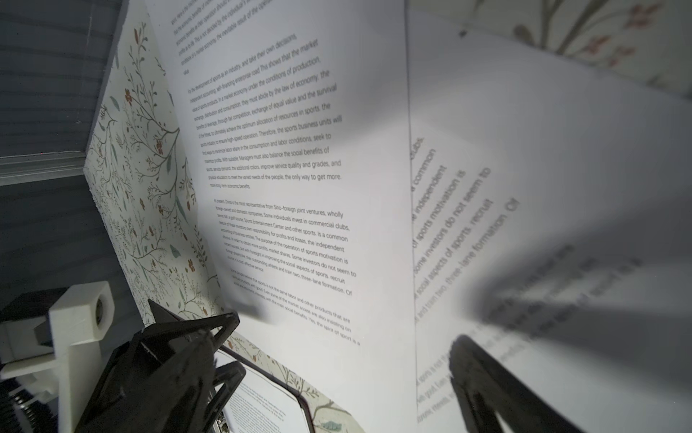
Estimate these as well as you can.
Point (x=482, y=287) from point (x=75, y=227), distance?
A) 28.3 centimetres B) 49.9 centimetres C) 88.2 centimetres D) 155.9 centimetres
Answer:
C)
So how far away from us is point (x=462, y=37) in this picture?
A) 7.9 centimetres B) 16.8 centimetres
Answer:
A)
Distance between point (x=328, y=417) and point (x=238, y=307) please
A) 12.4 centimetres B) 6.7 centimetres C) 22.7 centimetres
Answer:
A)
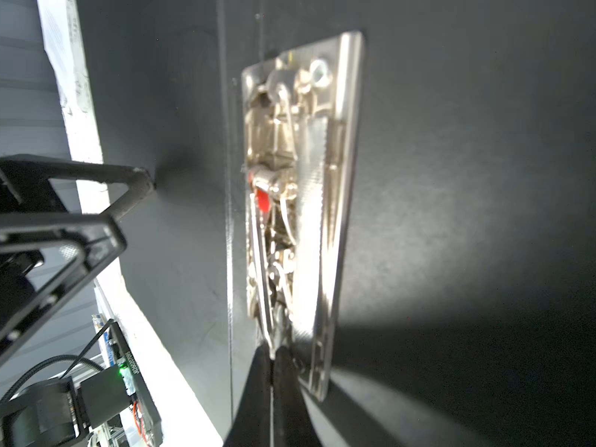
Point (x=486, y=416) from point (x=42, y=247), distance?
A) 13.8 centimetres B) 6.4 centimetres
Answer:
A)
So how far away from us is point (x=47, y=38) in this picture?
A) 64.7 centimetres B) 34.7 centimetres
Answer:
B)
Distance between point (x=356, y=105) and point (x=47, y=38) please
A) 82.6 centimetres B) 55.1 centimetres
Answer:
B)
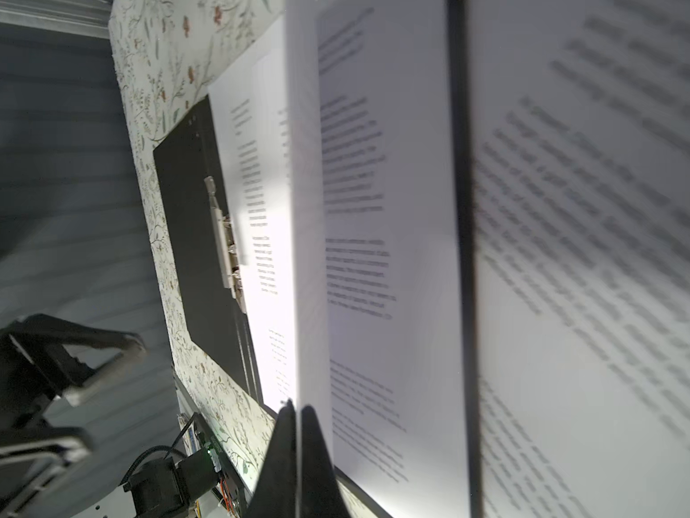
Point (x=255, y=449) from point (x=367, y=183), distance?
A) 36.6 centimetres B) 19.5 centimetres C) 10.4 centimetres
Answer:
A)
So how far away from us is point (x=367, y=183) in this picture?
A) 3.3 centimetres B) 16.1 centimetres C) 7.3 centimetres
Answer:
B)
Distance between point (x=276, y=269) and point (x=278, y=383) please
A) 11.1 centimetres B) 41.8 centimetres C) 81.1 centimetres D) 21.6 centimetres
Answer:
A)
